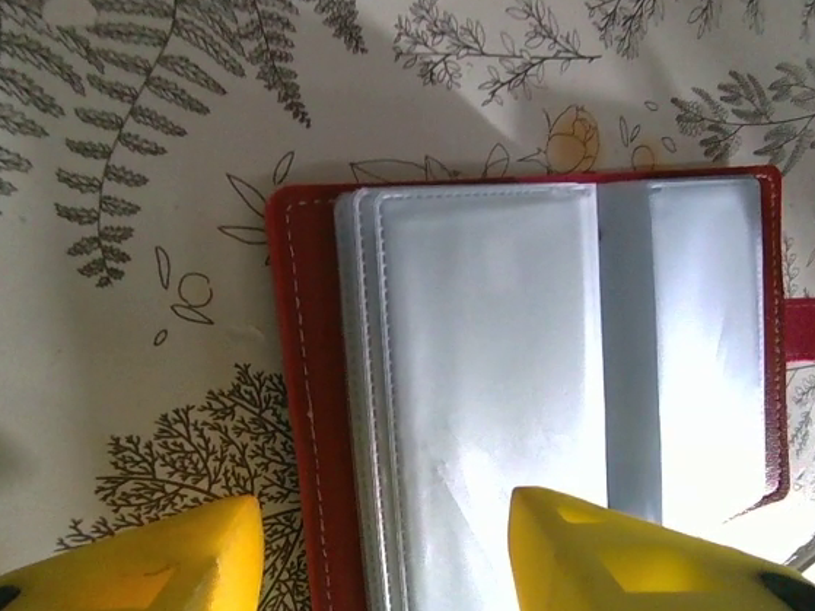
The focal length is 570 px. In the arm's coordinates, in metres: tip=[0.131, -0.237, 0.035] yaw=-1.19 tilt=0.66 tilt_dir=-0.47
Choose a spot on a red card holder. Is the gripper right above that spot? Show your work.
Red card holder: at (301, 212)
Going straight down, the gripper lands at: (362, 503)
Offset right in the picture ~ -0.008 m
Offset up in the picture ~ 0.052 m
Picture right, in the arm's axes = (cos(yaw), sin(yaw)) = (cos(-1.19), sin(-1.19)) = (0.372, -0.928)
Picture up, in the arm's axes = (-sin(yaw), cos(yaw)) = (0.928, 0.372)
Move = offset right * picture right + offset up * picture up = -0.008 * (0.372, -0.928) + 0.052 * (0.928, 0.372) = (0.045, 0.027) m
Goal = tip + move = (0.131, -0.237) + (0.045, 0.027) = (0.176, -0.210) m
Distance to move = sqrt(0.045**2 + 0.027**2) = 0.052 m
Lined up (within 0.02 m)? 0.052 >= 0.02, so no
